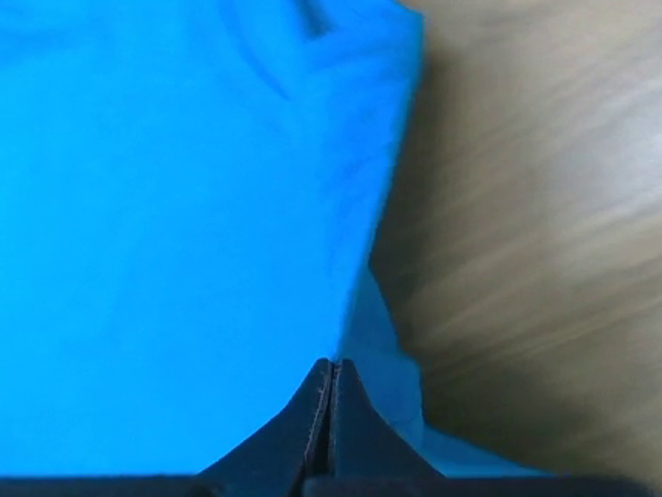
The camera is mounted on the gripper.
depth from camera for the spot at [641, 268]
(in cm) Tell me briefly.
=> Roughly 21.4 centimetres from the viewpoint.
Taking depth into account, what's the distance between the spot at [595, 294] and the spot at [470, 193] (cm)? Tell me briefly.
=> Looks like 6.3 centimetres.
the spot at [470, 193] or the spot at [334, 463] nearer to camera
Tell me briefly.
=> the spot at [334, 463]
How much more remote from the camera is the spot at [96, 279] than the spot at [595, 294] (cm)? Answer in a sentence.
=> The spot at [96, 279] is 13.4 centimetres farther back.
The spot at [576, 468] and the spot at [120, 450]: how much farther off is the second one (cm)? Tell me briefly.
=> 13.0 centimetres, approximately.
